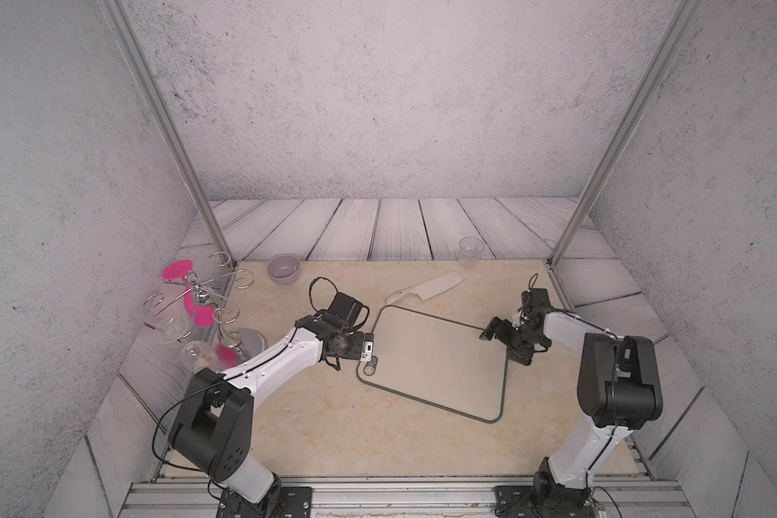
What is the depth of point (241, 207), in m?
1.10
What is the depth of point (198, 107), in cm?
87.4
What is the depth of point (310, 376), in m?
0.95
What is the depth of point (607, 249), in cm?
98.9
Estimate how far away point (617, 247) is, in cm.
96.5
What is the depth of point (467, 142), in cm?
94.9
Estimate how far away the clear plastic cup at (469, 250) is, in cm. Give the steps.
Actual span ≈ 11.4 cm
Edge pixels: (463, 266), (475, 235)
Span in pixels = √((475 − 463)² + (266 − 235)²) = 33 px
Focal length ≈ 340 px
Depth = focal length × actual span / span in pixels = 340 × 11.4 / 33 = 117.5 cm
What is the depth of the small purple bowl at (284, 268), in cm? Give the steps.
Actual span ≈ 11.4 cm
Edge pixels: (267, 268), (301, 268)
Span in pixels = 301 − 267 = 34 px
Depth = focal length × actual span / span in pixels = 340 × 11.4 / 34 = 114.0 cm
